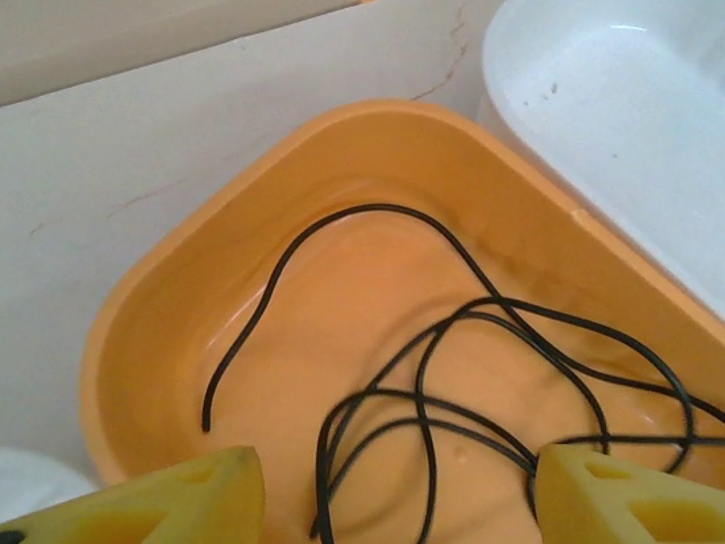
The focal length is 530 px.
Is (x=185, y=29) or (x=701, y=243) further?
(x=185, y=29)

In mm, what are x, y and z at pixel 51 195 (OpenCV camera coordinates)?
(-140, -35, 245)

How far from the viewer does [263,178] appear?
183 mm

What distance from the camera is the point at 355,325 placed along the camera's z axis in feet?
0.743

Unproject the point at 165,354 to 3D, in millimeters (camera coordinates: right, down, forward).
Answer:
(-69, 29, 189)

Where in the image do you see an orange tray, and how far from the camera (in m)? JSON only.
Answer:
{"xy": [162, 304], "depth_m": 0.181}

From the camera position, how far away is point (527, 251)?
0.212m

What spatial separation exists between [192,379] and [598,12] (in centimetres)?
26.2

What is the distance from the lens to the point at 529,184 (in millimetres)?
183

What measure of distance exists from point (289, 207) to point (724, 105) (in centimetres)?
23.8

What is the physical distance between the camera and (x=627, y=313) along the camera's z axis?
19.3cm

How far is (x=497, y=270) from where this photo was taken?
0.760 feet

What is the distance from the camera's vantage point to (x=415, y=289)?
0.763 ft

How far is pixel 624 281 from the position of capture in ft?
0.594

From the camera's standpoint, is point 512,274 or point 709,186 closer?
point 512,274

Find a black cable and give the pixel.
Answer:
(378, 208)

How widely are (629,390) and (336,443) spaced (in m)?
0.124

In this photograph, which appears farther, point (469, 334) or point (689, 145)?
point (689, 145)

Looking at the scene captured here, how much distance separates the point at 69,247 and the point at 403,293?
14.7 centimetres
